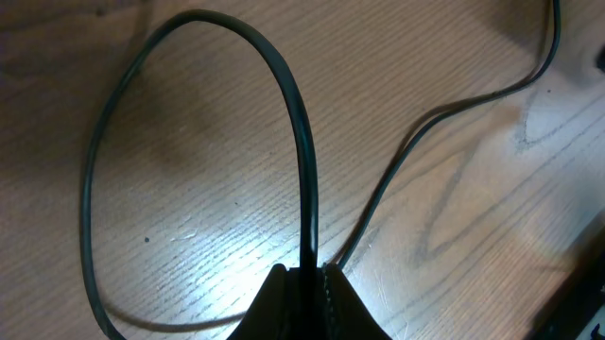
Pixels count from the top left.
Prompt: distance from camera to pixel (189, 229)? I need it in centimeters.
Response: 17.5 centimeters

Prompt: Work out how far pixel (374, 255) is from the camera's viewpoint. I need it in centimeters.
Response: 22.4 centimeters

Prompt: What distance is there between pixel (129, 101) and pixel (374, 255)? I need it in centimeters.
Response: 18.5 centimeters

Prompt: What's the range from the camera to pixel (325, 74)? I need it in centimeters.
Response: 19.9 centimeters

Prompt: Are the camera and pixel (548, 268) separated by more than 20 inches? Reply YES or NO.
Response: NO

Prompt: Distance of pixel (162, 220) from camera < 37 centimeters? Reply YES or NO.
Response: YES

